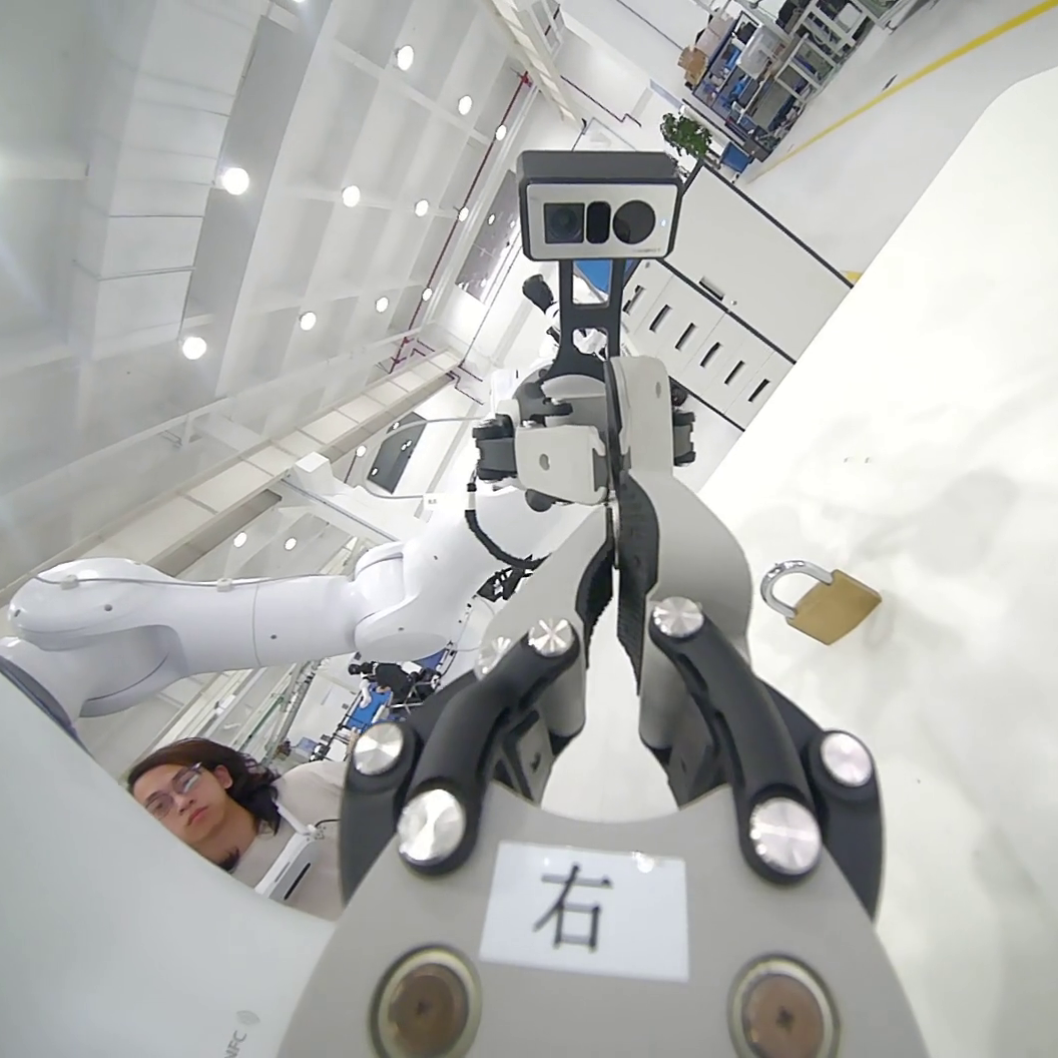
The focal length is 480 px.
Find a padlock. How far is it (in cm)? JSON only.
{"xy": [827, 599], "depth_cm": 27.1}
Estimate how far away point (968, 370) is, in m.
0.286
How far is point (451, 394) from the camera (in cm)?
603.6
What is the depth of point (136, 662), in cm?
41.9
